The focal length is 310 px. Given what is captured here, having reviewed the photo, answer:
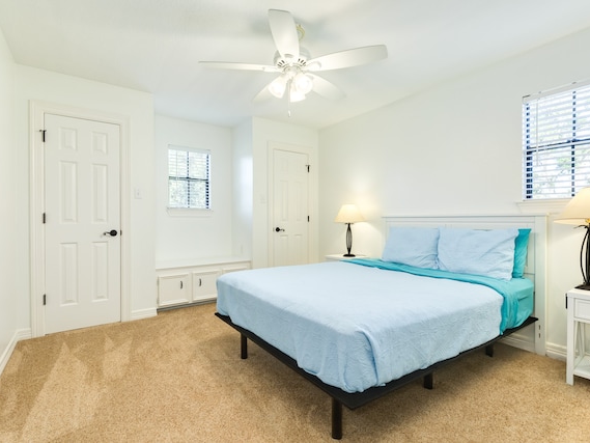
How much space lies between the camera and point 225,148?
4746 millimetres

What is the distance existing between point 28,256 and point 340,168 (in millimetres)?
3709

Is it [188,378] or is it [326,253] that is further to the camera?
[326,253]

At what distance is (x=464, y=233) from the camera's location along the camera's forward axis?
278 centimetres

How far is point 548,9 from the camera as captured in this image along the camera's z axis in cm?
212

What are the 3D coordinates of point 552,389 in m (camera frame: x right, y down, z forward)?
(1.62, 1.06, 2.00)

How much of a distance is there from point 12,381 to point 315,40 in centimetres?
324

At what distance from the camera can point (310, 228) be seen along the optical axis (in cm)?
483

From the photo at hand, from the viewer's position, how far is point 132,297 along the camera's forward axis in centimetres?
332

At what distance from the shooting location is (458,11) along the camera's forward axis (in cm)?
213

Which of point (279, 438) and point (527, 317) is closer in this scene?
point (279, 438)

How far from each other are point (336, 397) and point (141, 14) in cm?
264

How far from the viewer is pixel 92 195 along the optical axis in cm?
311

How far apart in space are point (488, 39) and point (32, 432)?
12.8 ft

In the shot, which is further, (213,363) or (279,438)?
(213,363)

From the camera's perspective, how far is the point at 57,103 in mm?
2922

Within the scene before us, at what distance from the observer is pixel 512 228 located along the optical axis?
2652mm

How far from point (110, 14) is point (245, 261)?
2.96 metres

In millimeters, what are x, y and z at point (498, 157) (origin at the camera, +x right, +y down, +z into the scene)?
(1821, -578, 2837)

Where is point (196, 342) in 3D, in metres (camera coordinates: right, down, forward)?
(-0.87, 1.07, 2.74)

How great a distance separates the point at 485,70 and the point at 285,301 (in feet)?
9.18

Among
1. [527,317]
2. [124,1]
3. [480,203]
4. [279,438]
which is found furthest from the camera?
[480,203]

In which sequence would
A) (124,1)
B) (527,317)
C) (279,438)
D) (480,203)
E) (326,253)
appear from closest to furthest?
(279,438) < (124,1) < (527,317) < (480,203) < (326,253)
